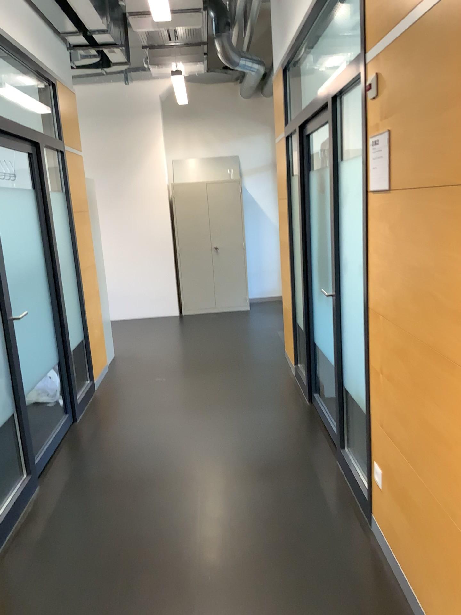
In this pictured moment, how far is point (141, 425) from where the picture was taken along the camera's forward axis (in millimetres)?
3723

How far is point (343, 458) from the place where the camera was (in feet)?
9.75

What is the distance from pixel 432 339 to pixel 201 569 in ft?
4.71

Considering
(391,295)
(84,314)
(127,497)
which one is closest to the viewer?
(391,295)

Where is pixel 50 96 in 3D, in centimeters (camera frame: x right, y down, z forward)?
(-144, -165, 412)

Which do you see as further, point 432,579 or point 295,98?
point 295,98

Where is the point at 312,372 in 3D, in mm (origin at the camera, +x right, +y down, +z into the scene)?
(632, 547, 3914)

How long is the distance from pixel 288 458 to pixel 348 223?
1.46m

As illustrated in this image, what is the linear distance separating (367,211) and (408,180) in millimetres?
459

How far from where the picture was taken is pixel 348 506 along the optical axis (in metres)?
2.61

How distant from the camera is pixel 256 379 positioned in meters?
4.57

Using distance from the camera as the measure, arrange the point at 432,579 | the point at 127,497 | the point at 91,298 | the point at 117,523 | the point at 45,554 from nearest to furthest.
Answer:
1. the point at 432,579
2. the point at 45,554
3. the point at 117,523
4. the point at 127,497
5. the point at 91,298

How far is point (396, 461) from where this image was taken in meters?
2.03

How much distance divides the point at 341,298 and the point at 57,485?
6.45ft

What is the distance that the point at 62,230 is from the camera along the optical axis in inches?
149

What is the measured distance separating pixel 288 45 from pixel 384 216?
114 inches

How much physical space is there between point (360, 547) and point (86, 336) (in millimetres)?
2941

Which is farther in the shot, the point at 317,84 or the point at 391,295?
the point at 317,84

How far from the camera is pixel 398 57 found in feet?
5.64

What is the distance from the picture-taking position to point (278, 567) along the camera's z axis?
7.28ft

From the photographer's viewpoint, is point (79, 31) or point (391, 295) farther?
point (79, 31)

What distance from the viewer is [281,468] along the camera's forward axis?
3014 millimetres

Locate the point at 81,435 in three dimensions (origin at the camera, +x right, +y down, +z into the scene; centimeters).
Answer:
(-105, 95, 364)
